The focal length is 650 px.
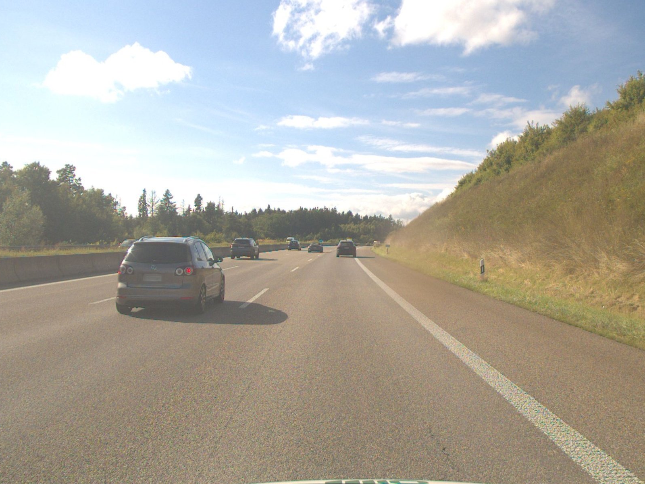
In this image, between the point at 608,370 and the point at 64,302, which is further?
the point at 64,302

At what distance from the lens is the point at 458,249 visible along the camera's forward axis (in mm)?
42650

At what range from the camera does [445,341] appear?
10205mm

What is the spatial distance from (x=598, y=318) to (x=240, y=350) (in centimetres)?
700

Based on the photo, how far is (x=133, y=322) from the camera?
12306 mm

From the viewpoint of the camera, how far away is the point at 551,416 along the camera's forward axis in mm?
5773

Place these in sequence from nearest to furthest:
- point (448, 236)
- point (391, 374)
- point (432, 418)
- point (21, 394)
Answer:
point (432, 418) → point (21, 394) → point (391, 374) → point (448, 236)

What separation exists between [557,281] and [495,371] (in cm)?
1583

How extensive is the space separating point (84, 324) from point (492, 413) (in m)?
8.35

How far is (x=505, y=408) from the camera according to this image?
19.5 feet

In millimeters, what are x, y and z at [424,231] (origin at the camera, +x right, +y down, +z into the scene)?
(11599, -1119, 73437)

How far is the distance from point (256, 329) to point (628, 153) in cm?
3059

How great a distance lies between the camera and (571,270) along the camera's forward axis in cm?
2262

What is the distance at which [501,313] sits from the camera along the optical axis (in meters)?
14.4

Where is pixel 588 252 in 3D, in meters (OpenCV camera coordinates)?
(8.68, 0.33, 20.96)

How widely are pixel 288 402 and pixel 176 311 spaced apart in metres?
5.77

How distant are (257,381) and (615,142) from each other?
39.0 metres

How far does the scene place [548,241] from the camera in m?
25.8

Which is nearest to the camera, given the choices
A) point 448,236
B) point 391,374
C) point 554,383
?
point 554,383

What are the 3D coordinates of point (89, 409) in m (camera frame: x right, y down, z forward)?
(-2.13, 1.46, 6.03)

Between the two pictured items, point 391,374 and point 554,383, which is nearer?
point 554,383

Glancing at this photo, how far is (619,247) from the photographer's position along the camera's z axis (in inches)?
716

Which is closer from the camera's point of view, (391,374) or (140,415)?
(140,415)
